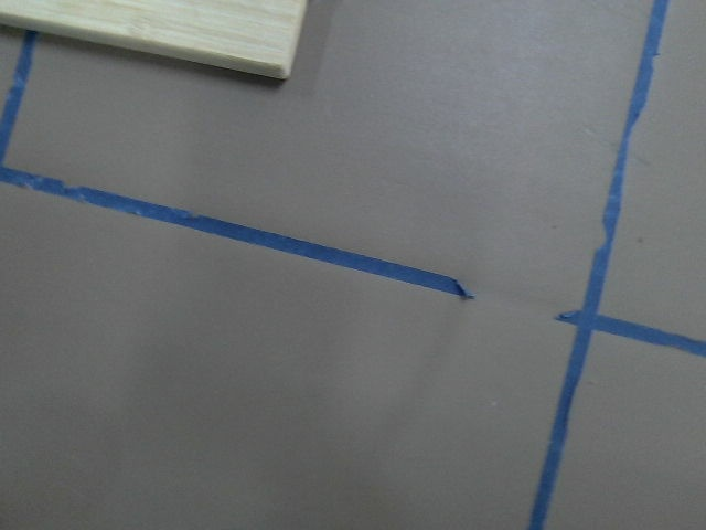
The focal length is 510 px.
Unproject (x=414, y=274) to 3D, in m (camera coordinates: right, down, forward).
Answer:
(0.038, 0.007, 0.324)

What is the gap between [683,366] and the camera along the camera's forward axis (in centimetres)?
31.9

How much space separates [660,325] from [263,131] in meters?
0.28

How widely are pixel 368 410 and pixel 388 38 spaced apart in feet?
0.79

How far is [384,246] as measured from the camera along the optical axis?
1.068 ft

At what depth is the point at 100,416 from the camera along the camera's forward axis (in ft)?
1.05

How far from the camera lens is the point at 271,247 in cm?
32.6

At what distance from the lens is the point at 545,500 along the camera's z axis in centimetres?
31.5

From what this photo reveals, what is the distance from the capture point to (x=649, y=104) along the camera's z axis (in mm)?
329

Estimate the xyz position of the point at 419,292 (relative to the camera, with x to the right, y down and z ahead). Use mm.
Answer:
(42, 18, 324)

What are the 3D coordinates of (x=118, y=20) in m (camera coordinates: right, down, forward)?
(-0.149, -0.153, 0.321)

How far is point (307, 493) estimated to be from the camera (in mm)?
317

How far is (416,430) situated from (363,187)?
0.16 meters

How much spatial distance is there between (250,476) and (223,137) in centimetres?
21.6

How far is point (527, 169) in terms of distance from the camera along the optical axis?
12.89 inches

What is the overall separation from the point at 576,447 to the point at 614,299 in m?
0.10

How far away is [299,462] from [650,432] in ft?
0.72

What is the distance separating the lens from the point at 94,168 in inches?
13.01
